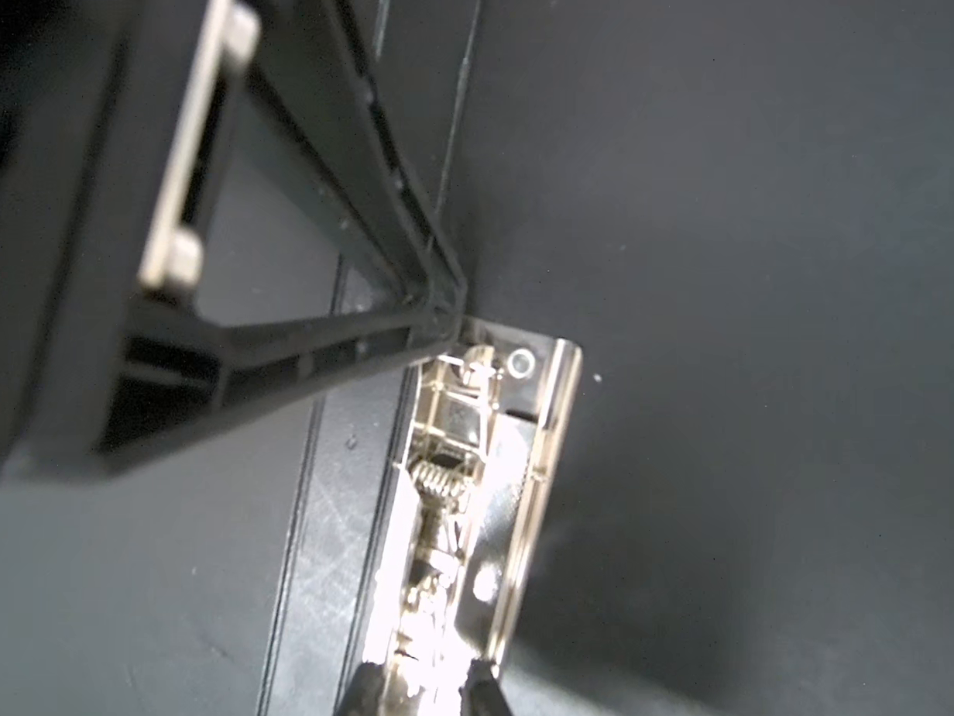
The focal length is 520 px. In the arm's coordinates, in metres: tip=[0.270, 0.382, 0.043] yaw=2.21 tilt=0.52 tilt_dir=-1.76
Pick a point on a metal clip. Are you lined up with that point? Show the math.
Metal clip: at (478, 498)
Where the gripper would land: (459, 600)
Error right in the image ~ 0.004 m
Error up in the image ~ 0.022 m
Image right, in the arm's axes = (cos(yaw), sin(yaw)) = (cos(2.21), sin(2.21)) = (-0.597, 0.803)
Image up, in the arm's axes = (-sin(yaw), cos(yaw)) = (-0.803, -0.597)
Move = error right * image right + error up * image up = 0.004 * (-0.597, 0.803) + 0.022 * (-0.803, -0.597) = (-0.020, -0.010) m
Target = tip + move = (0.270, 0.382) + (-0.020, -0.010) = (0.250, 0.372) m
Length of the move = sqrt((-0.020)**2 + (-0.010)**2) = 0.022 m
Lined up (within 0.02 m)? 0.022 >= 0.02, so no
